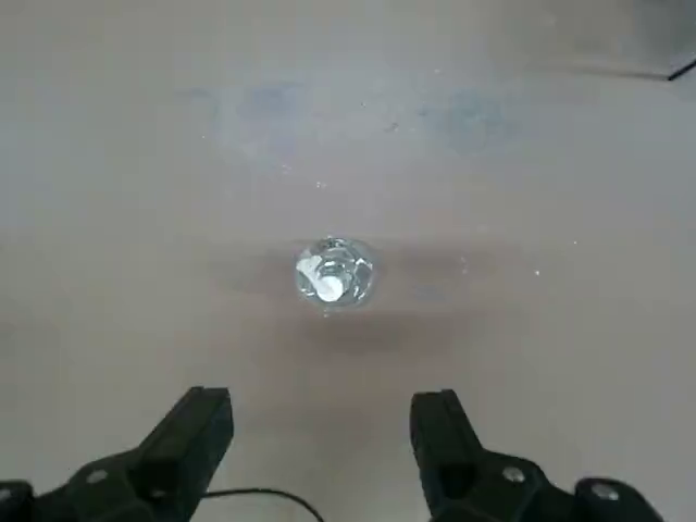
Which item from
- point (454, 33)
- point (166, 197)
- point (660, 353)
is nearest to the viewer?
point (454, 33)

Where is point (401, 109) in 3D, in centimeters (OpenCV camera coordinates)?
(5.1, -15.9, 42.8)

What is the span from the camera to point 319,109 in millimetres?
429

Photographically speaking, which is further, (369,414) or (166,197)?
(369,414)

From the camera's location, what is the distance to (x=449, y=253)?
0.46 meters

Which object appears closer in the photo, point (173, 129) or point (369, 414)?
point (173, 129)

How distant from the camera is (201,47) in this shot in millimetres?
418

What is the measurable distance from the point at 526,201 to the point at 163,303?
41.3cm

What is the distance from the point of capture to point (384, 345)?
478 mm

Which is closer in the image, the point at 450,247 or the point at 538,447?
the point at 450,247

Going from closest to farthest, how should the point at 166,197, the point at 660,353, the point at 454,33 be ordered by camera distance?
the point at 454,33
the point at 166,197
the point at 660,353

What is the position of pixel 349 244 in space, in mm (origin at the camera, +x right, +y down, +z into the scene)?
(-2, -23, 454)

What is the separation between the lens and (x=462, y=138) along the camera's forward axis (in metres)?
0.43

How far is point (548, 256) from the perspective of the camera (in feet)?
1.50

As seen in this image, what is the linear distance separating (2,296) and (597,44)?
0.69 meters

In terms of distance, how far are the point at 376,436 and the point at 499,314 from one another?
20.3 cm

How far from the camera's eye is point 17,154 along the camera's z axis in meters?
0.44

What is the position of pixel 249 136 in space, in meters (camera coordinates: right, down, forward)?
(-0.105, -0.134, 0.435)

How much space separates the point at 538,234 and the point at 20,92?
22.08 inches

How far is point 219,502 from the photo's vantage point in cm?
52.2

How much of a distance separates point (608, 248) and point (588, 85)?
17.1 cm

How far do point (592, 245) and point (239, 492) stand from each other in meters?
0.50

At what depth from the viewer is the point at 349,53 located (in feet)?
1.37
